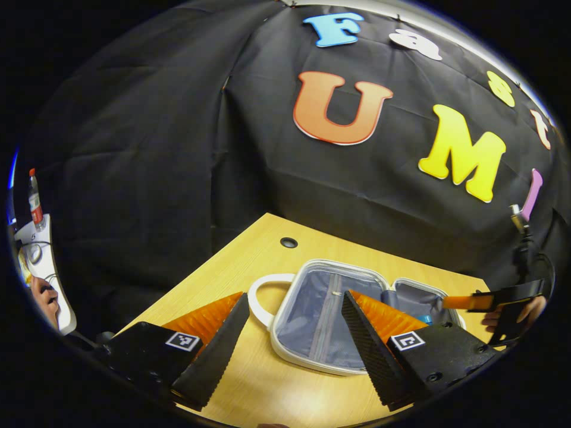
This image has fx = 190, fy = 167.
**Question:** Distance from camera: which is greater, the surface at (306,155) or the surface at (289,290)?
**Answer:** surface at (306,155)

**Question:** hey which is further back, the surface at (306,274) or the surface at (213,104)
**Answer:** surface at (213,104)

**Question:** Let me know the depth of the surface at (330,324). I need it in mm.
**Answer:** 250

